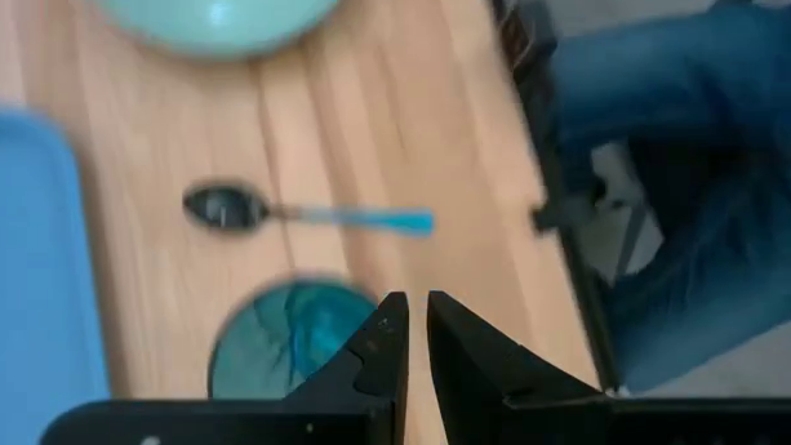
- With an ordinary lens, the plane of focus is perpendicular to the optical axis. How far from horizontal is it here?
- approximately 11 degrees
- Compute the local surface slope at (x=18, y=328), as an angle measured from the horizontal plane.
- approximately 1 degree
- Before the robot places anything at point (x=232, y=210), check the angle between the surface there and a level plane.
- approximately 27 degrees
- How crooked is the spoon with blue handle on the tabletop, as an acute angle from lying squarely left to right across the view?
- approximately 0 degrees
